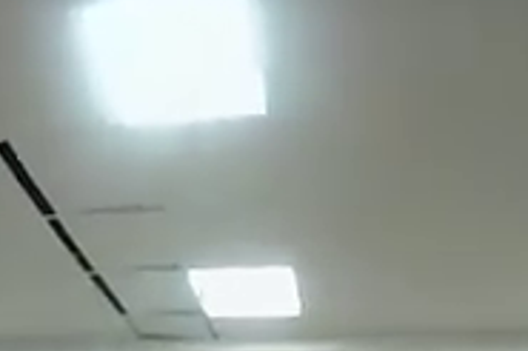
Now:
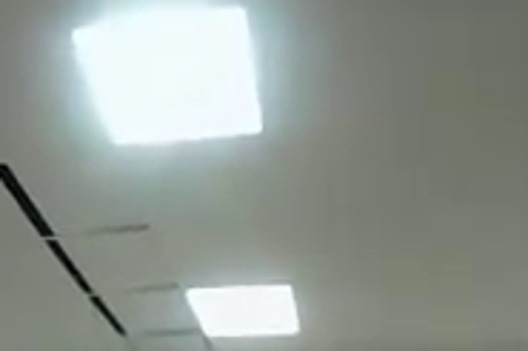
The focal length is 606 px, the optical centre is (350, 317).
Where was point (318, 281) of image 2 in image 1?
[321, 264]
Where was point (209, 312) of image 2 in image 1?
[211, 293]
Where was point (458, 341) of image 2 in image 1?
[460, 325]
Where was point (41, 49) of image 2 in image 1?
[41, 27]
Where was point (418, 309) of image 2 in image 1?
[420, 293]
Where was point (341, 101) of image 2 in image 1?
[346, 84]
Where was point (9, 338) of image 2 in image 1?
[10, 316]
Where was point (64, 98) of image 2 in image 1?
[66, 78]
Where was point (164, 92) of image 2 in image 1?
[167, 73]
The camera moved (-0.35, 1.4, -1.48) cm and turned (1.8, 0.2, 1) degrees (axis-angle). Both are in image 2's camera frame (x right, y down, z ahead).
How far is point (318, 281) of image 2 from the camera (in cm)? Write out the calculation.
In image 1: (321, 264)
Lens distortion: small
With the camera's turn undone = (321, 264) rotated by (-1.8, -0.2, -1) degrees = (318, 284)
Disparity in y = 284 − 281 = 3 px, too small to triangulate
Estimated depth ≈ 325.8 cm
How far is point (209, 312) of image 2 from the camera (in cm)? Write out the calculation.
In image 1: (211, 293)
Lens distortion: small
With the camera's turn undone = (211, 293) rotated by (-1.8, -0.2, -1) degrees = (209, 314)
Disparity in y = 314 − 312 = 2 px, too small to triangulate
Estimated depth ≈ 346.8 cm
